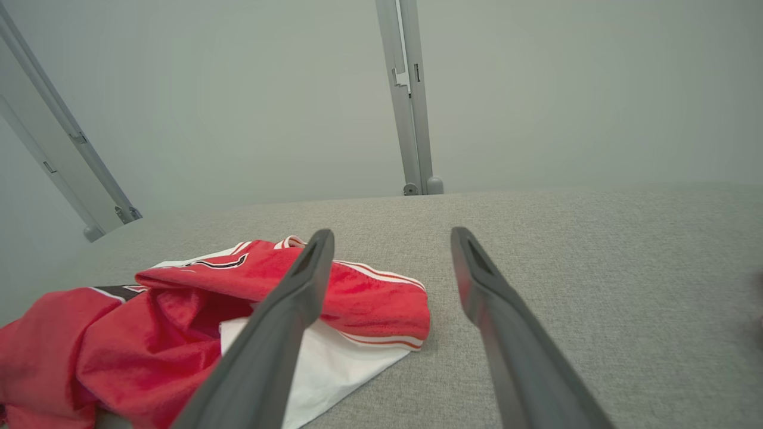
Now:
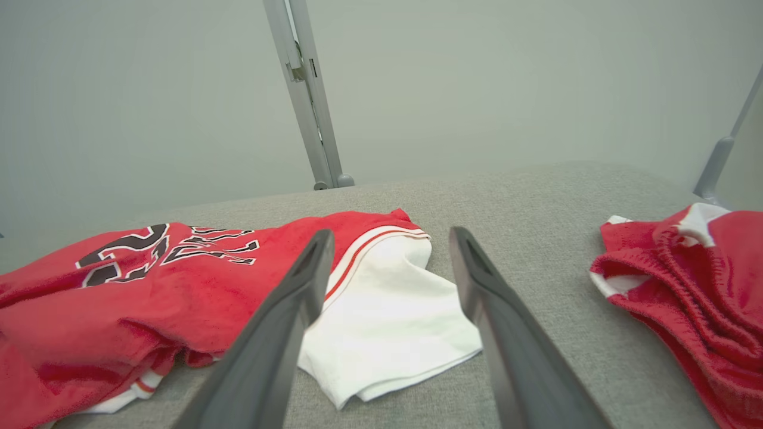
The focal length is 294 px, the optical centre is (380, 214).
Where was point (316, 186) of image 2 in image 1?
[405, 187]
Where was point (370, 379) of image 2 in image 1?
hidden
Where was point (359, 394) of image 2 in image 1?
hidden
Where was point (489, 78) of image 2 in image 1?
[608, 82]
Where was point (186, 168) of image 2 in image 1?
[291, 164]
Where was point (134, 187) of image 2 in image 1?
[245, 178]
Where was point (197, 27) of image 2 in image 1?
[314, 36]
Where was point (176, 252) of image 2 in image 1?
hidden
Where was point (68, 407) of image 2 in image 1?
hidden
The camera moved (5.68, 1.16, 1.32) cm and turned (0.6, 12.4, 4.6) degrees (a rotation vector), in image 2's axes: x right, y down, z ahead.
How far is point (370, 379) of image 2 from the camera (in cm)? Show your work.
Match in image 1: hidden, so can't triangulate
Depth by eye ≈ 16.1 cm
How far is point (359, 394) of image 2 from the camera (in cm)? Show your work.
Match in image 1: hidden, so can't triangulate
Depth by eye ≈ 15.9 cm
